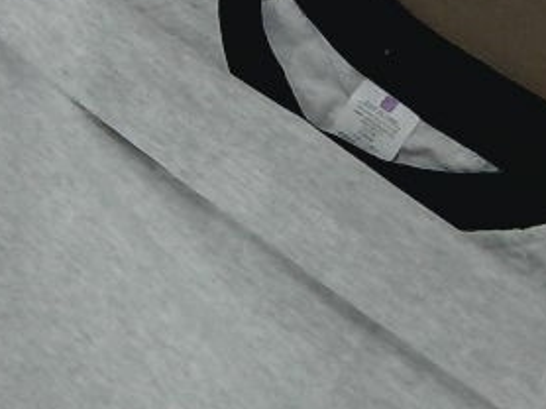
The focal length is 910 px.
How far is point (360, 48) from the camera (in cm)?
33.8
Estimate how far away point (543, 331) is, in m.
0.309
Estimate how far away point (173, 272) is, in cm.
33.6
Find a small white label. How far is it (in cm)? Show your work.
Location: (372, 120)
Opposite edges: (348, 103), (402, 142)
Apparent size = √((402 - 348)² + (142 - 103)²) = 67 px
Actual size ≈ 2.5 cm
Depth = focal length · actual size / apparent size = 910 · 2.5 / 67 = 34.0 cm
